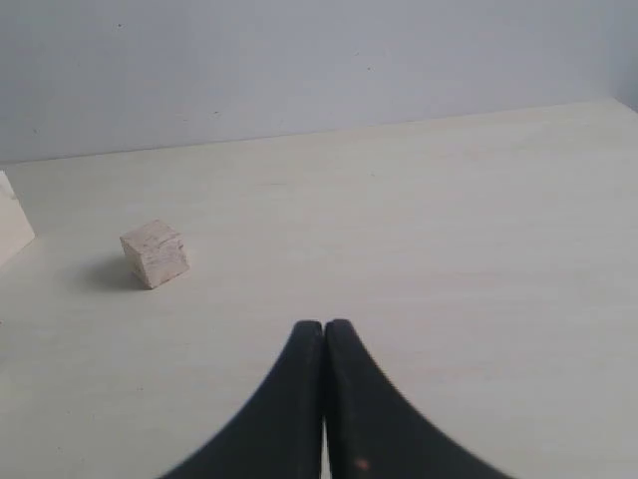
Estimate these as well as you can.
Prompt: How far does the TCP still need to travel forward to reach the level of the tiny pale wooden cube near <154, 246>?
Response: 11.3 in

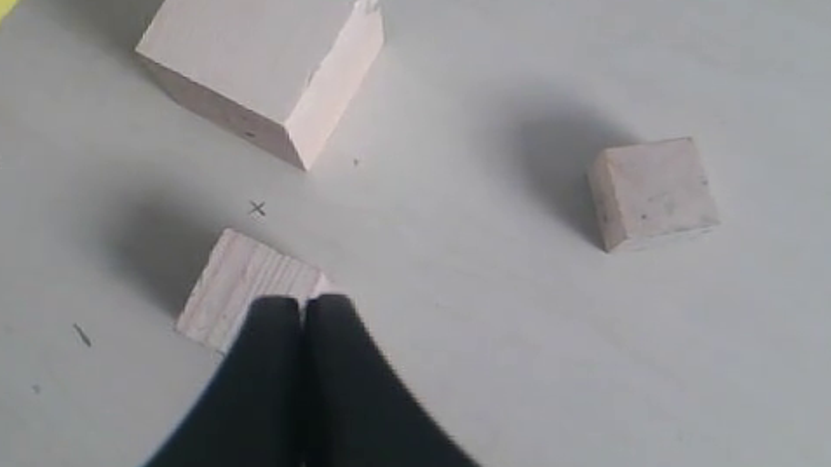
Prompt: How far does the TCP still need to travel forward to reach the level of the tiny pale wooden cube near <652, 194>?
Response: 9.1 in

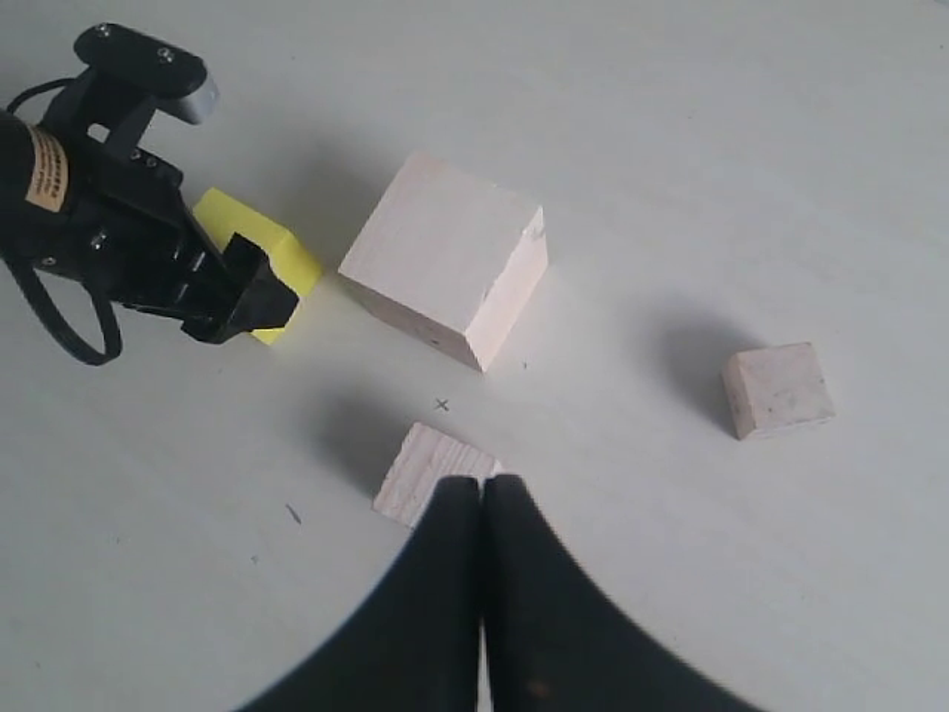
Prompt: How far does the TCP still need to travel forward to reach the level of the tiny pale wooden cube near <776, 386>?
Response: 9.2 in

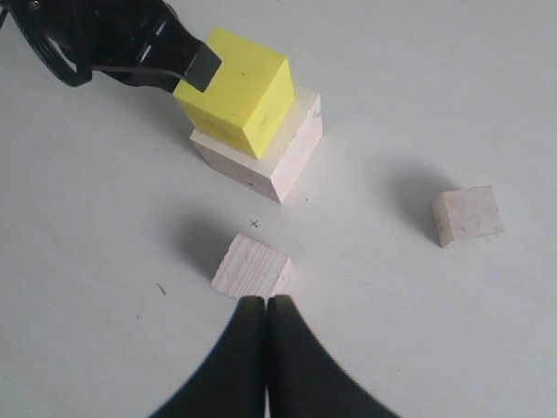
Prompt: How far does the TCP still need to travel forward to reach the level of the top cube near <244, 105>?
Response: 8.1 in

